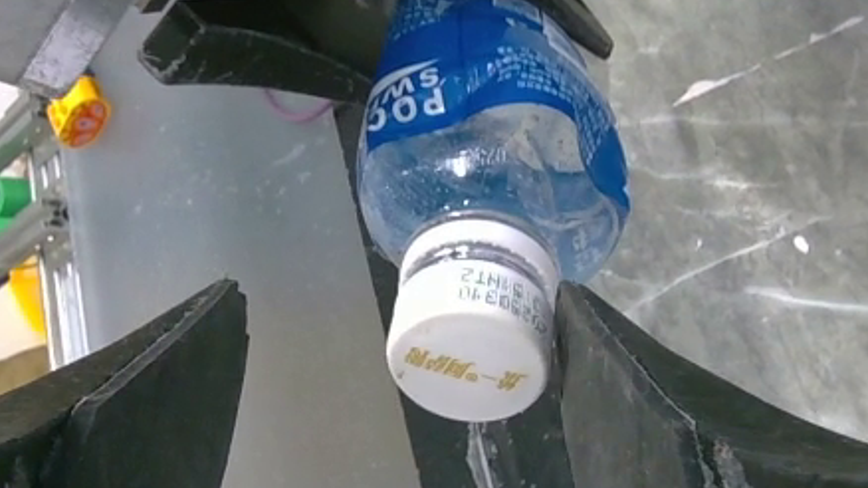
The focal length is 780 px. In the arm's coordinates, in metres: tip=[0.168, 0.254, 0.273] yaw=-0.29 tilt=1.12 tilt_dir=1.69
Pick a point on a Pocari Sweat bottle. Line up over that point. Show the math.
Pocari Sweat bottle: at (494, 173)
Spot straight below the gripper: (398, 296)
Error right in the image ≈ 0.006 m
Error up in the image ≈ 0.025 m
Image right, in the arm's axes = (cos(yaw), sin(yaw)) = (cos(-0.29), sin(-0.29)) = (0.958, -0.286)
Image up, in the arm's axes = (-sin(yaw), cos(yaw)) = (0.286, 0.958)
Move = error right × image right + error up × image up = 0.006 × (0.958, -0.286) + 0.025 × (0.286, 0.958) = (0.013, 0.022) m
Target = tip + move = (0.168, 0.254) + (0.013, 0.022) = (0.181, 0.276) m
Distance to move = √(0.013² + 0.022²) = 0.026 m
Lined up to begin with (within 0.02 m)? 0.026 ≥ 0.02, so no
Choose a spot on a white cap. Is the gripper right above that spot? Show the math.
White cap: at (472, 328)
Spot straight below the gripper: (398, 296)
Error right in the image ≈ 0.020 m
Error up in the image ≈ -0.005 m
Image right, in the arm's axes = (cos(yaw), sin(yaw)) = (cos(-0.29), sin(-0.29)) = (0.958, -0.286)
Image up, in the arm's axes = (-sin(yaw), cos(yaw)) = (0.286, 0.958)
Move = error right × image right + error up × image up = 0.020 × (0.958, -0.286) + (-0.005) × (0.286, 0.958) = (0.018, -0.011) m
Target = tip + move = (0.168, 0.254) + (0.018, -0.011) = (0.186, 0.243) m
Distance to move = √(0.018² + (-0.011)²) = 0.021 m
Lined up (within 0.02 m)? 0.021 ≥ 0.02, so no
